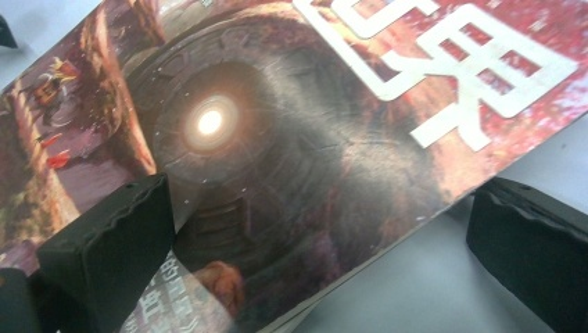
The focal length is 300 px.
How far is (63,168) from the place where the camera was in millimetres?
127

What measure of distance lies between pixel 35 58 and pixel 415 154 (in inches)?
9.57

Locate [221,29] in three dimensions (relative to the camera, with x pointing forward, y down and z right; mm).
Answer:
(126, -57, -30)

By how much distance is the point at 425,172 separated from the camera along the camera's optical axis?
8.0 centimetres

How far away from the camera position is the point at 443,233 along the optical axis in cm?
9.4

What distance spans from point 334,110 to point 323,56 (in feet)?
0.07

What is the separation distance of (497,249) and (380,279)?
0.04 m

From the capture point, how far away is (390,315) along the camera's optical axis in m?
0.09

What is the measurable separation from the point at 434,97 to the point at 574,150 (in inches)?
2.02

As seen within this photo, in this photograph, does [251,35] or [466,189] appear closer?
[466,189]

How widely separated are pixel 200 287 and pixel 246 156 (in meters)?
0.04

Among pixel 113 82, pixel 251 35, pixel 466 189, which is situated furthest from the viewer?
pixel 113 82

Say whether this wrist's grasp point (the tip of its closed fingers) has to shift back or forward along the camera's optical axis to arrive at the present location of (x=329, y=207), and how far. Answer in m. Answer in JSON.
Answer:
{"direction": "back", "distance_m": 0.027}

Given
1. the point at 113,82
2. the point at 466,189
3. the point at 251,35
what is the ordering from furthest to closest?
the point at 113,82, the point at 251,35, the point at 466,189

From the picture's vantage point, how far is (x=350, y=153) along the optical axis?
8.8 centimetres

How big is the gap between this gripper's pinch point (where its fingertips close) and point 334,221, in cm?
3.0

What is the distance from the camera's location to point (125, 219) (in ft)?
0.23

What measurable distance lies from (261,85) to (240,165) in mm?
30

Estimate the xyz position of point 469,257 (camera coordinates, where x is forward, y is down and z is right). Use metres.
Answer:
(0.090, 0.028, 0.053)

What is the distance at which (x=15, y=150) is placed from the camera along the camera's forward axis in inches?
5.54

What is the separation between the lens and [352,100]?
9.3cm

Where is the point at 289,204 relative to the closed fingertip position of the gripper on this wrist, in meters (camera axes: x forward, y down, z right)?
(-0.023, 0.005, -0.010)

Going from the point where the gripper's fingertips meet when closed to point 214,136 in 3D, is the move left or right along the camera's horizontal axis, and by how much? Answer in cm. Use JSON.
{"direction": "left", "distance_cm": 3.7}

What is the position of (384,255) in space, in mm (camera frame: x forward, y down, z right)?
(96, 29, 29)

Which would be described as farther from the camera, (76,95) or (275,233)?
(76,95)

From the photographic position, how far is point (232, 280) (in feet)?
0.28

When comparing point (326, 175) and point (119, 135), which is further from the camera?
point (119, 135)
